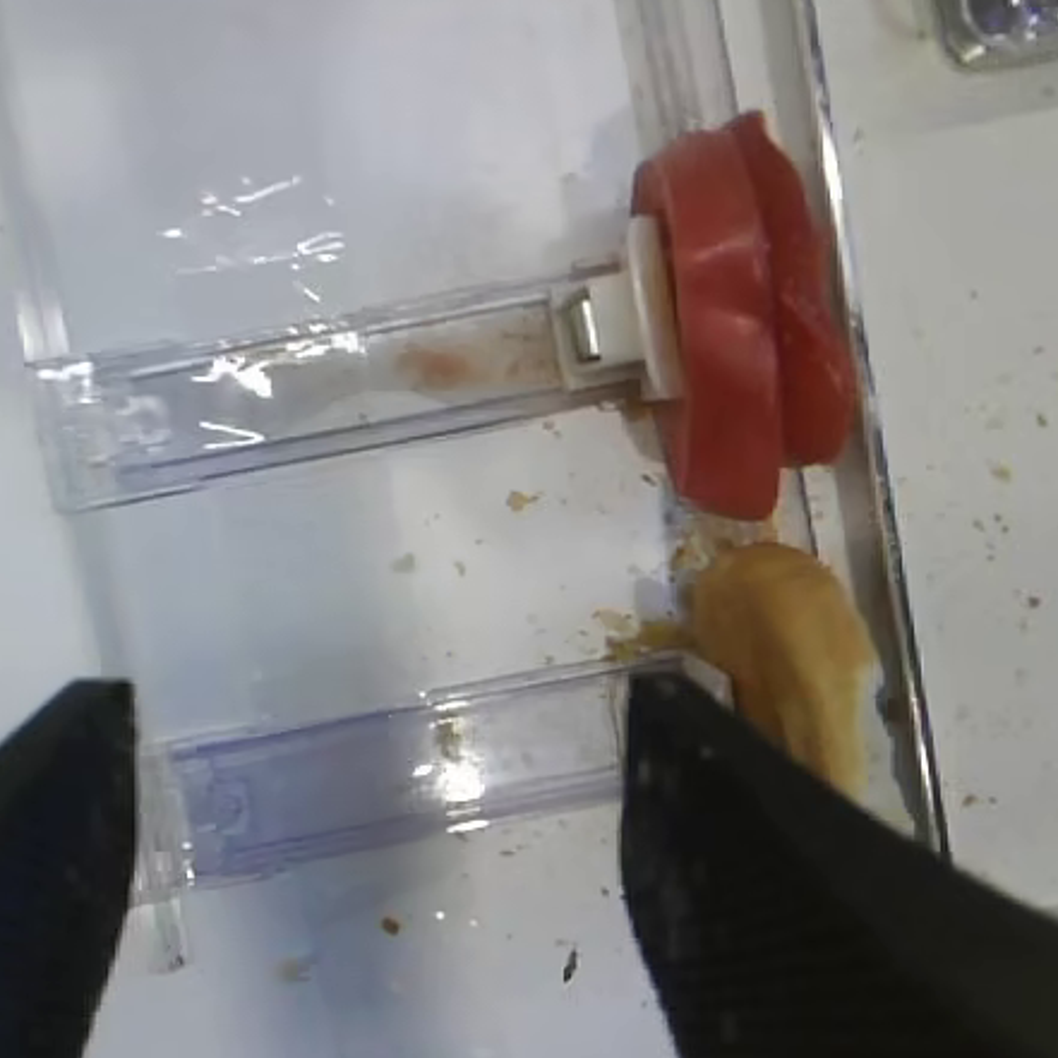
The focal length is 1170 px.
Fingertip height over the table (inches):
7.2
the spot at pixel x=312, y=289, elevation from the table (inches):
0.0
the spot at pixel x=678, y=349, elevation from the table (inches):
2.3
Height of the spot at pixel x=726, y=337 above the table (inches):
2.6
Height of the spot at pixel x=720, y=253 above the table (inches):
2.6
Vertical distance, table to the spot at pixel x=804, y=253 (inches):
2.5
